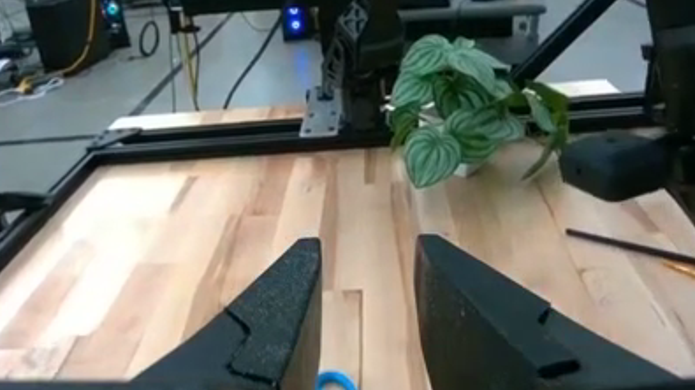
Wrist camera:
Between the spot at pixel (379, 371) and the spot at pixel (338, 28), the object deeper in the scene is the spot at pixel (338, 28).
For the spot at pixel (477, 176) versus the spot at pixel (678, 243), closer to the camera is the spot at pixel (678, 243).
Looking through the camera, the spot at pixel (261, 86) is about 3.322 m away.
